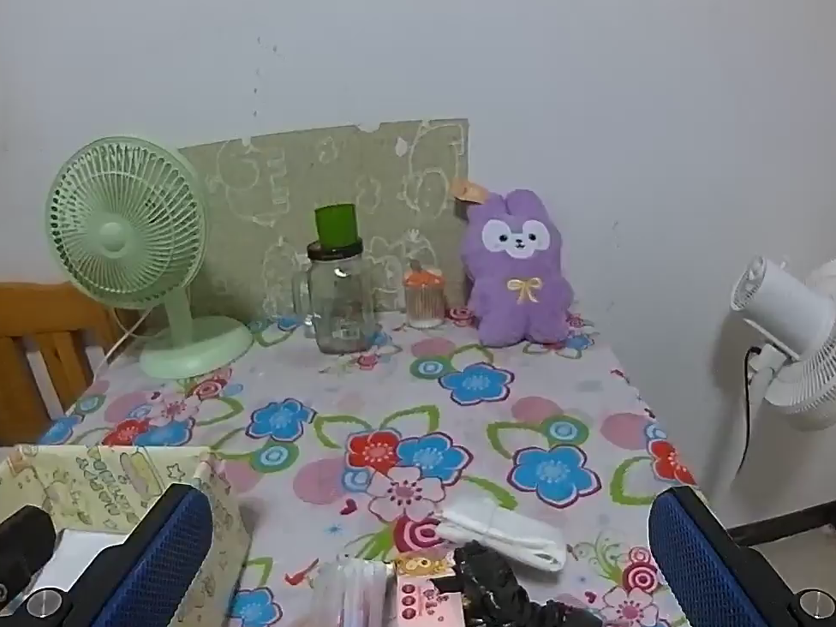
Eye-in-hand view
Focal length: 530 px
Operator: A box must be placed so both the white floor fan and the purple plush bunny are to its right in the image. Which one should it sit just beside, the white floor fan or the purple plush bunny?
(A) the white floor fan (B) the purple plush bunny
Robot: (B) the purple plush bunny
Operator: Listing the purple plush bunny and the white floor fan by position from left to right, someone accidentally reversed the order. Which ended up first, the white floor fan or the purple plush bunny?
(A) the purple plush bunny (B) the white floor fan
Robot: (B) the white floor fan
